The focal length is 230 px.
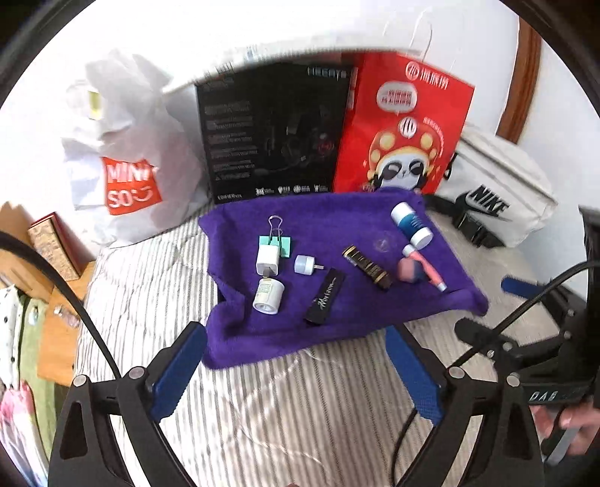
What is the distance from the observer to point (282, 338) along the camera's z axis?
0.680 ft

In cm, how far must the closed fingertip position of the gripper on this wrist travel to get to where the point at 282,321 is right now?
12.5

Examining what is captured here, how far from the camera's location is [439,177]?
1.241 ft

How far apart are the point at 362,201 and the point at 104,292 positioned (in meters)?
0.434

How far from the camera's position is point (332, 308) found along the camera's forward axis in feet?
0.864

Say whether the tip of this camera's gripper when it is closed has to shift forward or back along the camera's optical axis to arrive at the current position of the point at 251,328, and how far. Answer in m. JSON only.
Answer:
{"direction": "forward", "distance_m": 0.111}

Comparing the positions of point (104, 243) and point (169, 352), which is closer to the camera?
point (169, 352)

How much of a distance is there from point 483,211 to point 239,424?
0.545m

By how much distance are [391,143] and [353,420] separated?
38.2cm

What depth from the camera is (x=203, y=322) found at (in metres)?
0.248

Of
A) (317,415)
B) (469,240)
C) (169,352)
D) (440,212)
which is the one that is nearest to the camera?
(169,352)

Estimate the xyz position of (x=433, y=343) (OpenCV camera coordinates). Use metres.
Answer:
(0.174, 0.107, 0.238)

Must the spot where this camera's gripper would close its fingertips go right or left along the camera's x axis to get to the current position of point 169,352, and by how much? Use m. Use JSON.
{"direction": "left", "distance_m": 0.050}

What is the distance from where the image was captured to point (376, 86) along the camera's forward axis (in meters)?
0.236

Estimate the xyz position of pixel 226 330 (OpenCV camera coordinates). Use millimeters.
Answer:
(-67, 69, 209)

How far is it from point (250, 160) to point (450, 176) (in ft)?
1.273

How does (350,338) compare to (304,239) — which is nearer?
(350,338)

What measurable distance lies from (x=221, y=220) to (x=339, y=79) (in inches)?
10.11

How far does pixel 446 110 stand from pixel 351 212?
10.12 inches

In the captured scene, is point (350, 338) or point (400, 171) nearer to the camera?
point (350, 338)

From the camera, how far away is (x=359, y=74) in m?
0.223

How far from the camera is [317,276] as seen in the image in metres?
0.290

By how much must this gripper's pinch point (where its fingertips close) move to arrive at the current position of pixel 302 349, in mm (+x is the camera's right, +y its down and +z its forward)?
(7, 63, 104)

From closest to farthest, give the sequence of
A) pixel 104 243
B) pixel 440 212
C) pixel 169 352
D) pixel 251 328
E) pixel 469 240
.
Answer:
pixel 169 352
pixel 251 328
pixel 104 243
pixel 469 240
pixel 440 212

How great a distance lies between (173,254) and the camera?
30.6cm

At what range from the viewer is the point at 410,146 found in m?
0.315

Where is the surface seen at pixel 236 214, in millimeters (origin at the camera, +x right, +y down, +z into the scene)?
(-85, -65, 320)
